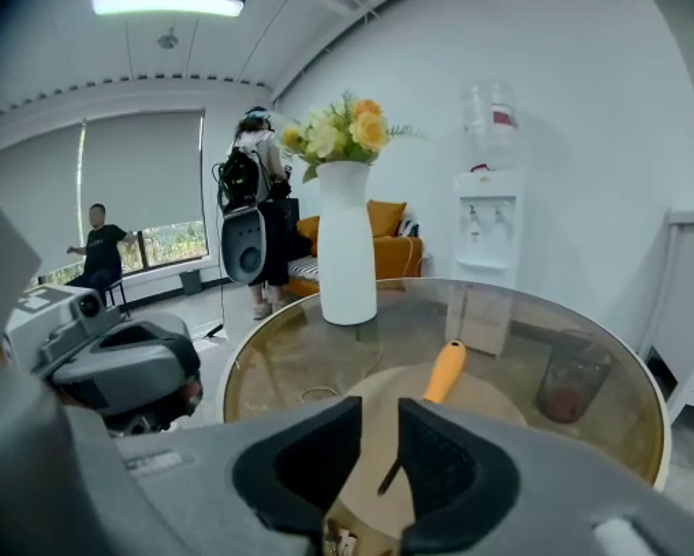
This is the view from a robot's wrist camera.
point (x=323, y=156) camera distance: 26.1 cm.
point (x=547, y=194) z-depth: 70.3 cm.
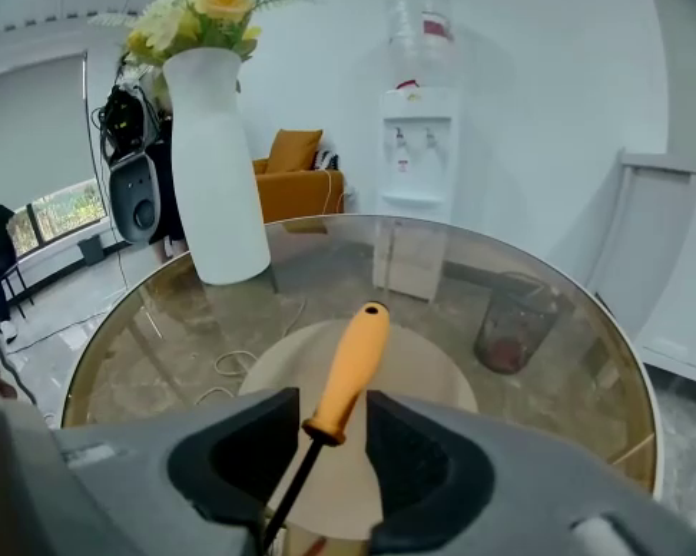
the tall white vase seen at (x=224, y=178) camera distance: 17.9 cm.
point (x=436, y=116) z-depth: 62.9 cm.
